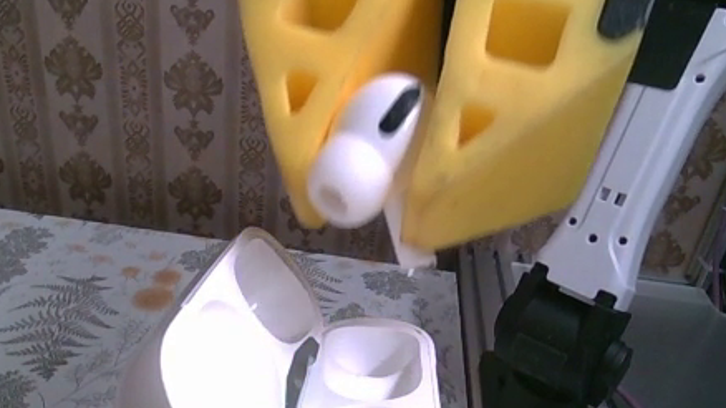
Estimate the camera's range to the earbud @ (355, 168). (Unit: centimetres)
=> 8.7 centimetres
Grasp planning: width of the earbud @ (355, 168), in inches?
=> 0.4 inches
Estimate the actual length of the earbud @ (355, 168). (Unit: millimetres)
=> 23 millimetres
